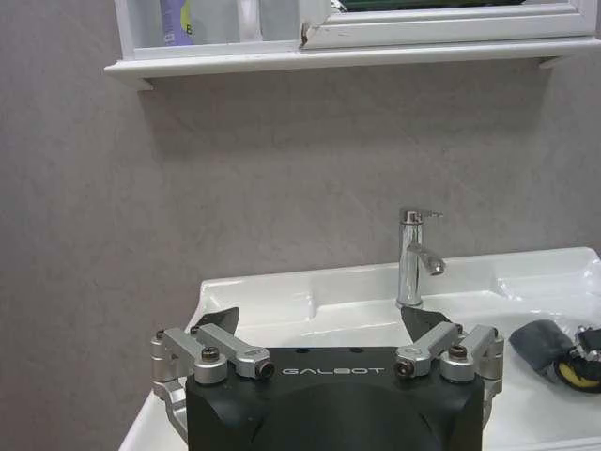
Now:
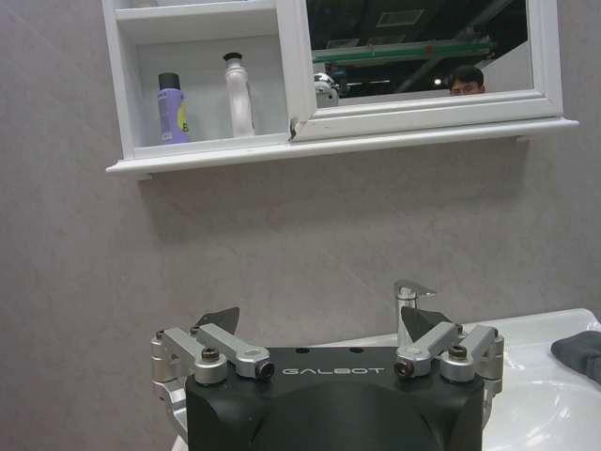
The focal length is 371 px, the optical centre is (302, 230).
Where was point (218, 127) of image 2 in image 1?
[224, 31]
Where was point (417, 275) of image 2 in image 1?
[423, 205]
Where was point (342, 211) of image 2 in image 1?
[350, 134]
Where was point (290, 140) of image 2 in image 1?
[301, 47]
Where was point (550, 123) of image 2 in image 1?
[580, 42]
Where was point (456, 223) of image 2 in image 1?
[467, 153]
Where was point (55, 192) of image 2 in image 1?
[51, 99]
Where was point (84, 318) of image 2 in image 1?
[84, 233]
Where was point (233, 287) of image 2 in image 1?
[235, 207]
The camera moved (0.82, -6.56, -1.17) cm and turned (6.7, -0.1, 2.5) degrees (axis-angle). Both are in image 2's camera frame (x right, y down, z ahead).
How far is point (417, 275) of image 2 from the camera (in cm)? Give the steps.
In image 1: (423, 205)
Lens distortion: small
Corrected for the turn = (423, 205) rotated by (-6.7, 0.1, -2.5) degrees = (423, 243)
Parallax in y = 243 − 275 = -32 px
Pixels from centre = 243 − 230 = 13 px
Depth = (focal length × move down − pixels from centre × move ahead) / parallax = (371 × (-6.56) − 13 × (-1.17)) / (-32) = (-2433.76 − (-15.21)) / (-32) = -2418.55 / (-32) = 75.6 cm
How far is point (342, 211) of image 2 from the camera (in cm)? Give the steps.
In image 1: (350, 134)
Lens distortion: small
Corrected for the turn = (350, 134) rotated by (-6.7, 0.1, -2.5) degrees = (346, 177)
Parallax in y = 177 − 211 = -34 px
Pixels from centre = 177 − 230 = -53 px
Depth = (focal length × move down − pixels from centre × move ahead) / parallax = (371 × (-6.56) − (-53) × (-1.17)) / (-34) = (-2433.76 − 62.01) / (-34) = -2495.77 / (-34) = 73.4 cm
